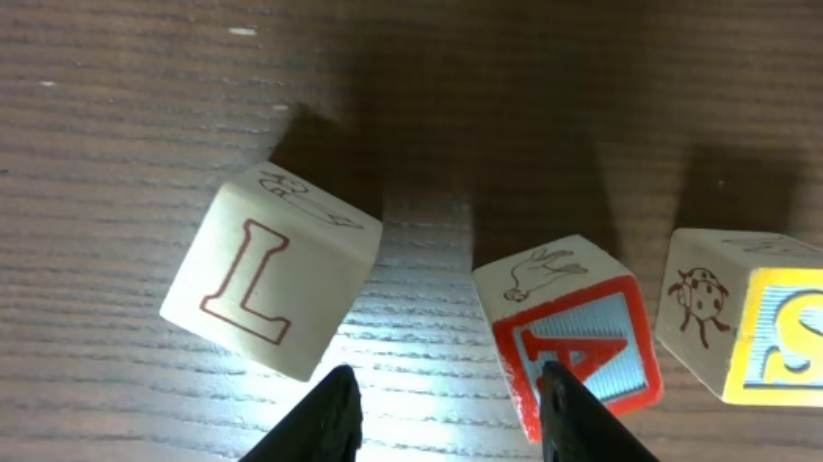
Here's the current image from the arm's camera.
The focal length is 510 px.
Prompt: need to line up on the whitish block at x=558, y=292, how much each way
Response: right by 23 millimetres; up by 18 millimetres

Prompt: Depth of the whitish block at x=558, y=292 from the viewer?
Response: 98 millimetres

